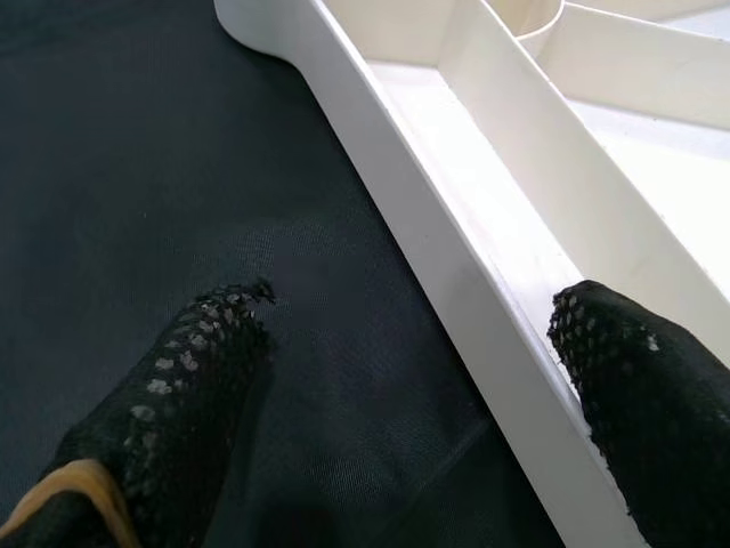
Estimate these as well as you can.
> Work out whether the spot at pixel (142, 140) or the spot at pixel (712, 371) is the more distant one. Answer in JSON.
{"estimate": "spot at pixel (142, 140)"}
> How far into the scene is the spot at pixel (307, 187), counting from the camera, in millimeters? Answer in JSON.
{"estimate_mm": 147}
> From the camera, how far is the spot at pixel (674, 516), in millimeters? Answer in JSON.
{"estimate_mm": 61}
